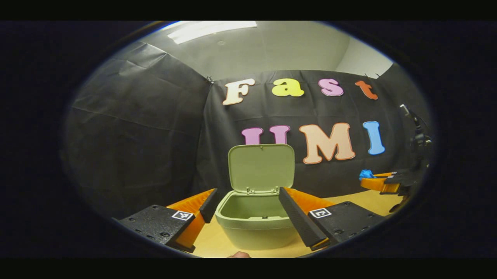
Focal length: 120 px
width (the lid): 19.3 cm
range to the lid: 34.3 cm
